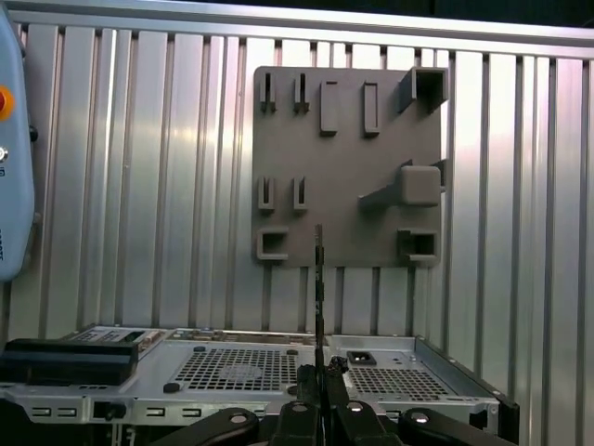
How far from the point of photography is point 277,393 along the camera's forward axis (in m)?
0.242

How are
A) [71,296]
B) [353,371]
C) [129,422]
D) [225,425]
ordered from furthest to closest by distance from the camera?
[71,296]
[353,371]
[129,422]
[225,425]

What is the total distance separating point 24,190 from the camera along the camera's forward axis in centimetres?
35.2

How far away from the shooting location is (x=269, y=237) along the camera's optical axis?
1.235 ft

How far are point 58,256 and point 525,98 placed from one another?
21.57 inches

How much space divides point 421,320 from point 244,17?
0.387 m

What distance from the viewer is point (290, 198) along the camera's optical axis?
0.394 metres

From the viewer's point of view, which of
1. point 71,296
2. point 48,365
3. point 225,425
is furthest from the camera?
point 71,296

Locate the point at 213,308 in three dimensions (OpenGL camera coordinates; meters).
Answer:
(-0.089, -0.087, -0.395)

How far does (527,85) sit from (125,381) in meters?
0.496

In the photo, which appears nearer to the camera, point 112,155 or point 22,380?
point 22,380

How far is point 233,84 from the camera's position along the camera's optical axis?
40.2cm

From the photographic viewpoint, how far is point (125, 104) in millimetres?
396

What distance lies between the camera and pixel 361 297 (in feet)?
1.320

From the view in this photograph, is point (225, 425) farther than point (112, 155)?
No

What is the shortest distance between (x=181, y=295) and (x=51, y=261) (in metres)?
0.143

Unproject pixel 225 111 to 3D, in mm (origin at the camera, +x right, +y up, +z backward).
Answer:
(-77, 128, -401)

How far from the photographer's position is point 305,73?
0.377 meters

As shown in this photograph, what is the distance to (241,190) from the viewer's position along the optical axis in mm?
399

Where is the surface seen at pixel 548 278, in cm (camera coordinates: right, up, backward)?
(28.4, -5.6, -40.8)

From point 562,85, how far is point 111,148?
512 millimetres

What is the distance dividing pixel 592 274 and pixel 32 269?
2.021ft

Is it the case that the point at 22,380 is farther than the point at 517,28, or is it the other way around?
the point at 517,28
